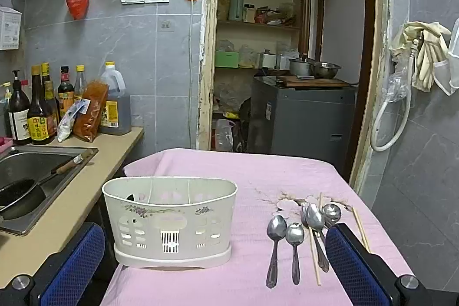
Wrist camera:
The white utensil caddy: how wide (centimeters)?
Approx. 18 cm
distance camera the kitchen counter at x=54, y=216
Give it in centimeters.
Approx. 45 cm
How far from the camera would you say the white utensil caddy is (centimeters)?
Approx. 34 cm
